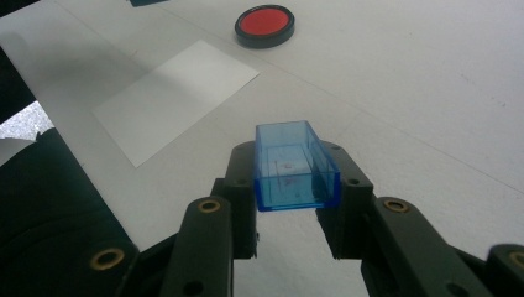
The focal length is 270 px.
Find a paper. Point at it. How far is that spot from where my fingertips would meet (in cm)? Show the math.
Where the fingertips would meet: pixel (282, 163), depth ≈ 11.2 cm
Paper: pixel (153, 110), depth ≈ 26.5 cm
Forward = object depth − fingertip depth = 26.5 − 11.2 = 15.3 cm
Right of the fingertips ≈ -11.5 cm
Down from the fingertips ≈ -4.3 cm
Distance = √(forward² + right² + down²) = √(15.3² + (-11.5)² + (-4.3)²) = 19.6 cm
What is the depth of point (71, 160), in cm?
24.9
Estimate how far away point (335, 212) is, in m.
0.079
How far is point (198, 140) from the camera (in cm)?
23.6
